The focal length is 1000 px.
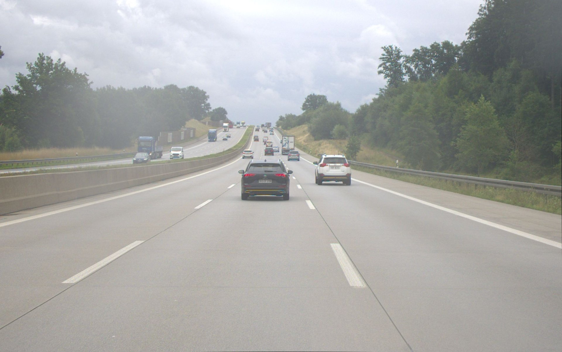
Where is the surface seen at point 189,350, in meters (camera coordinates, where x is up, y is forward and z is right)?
(-1.42, 8.10, -0.72)

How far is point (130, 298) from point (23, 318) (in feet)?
4.99

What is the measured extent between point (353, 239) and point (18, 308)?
984cm

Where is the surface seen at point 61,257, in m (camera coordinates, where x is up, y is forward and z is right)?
(-1.29, 15.29, -3.32)

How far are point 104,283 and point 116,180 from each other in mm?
31595

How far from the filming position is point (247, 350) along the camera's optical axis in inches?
318

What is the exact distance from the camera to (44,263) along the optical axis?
14291 millimetres

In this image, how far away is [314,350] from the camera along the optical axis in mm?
8123

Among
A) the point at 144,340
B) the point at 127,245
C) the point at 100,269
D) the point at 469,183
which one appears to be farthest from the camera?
the point at 469,183

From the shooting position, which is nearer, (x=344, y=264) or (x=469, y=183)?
(x=344, y=264)

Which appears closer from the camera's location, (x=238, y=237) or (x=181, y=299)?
(x=181, y=299)

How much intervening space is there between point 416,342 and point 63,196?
2578cm

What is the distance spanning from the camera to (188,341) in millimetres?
8499

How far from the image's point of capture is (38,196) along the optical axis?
2996 cm

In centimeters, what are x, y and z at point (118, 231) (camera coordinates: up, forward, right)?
(-121, 2059, -331)

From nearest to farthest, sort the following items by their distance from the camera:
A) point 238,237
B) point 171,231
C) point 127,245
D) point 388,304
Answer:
point 388,304 < point 127,245 < point 238,237 < point 171,231

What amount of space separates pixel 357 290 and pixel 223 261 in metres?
3.56

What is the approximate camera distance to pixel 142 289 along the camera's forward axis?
11.7 metres

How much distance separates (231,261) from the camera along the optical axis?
14981 millimetres

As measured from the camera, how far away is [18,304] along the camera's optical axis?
10.4 meters

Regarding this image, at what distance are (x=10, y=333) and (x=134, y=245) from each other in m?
8.46

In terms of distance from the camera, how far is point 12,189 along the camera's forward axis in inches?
1077

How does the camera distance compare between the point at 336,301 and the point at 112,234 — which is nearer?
the point at 336,301
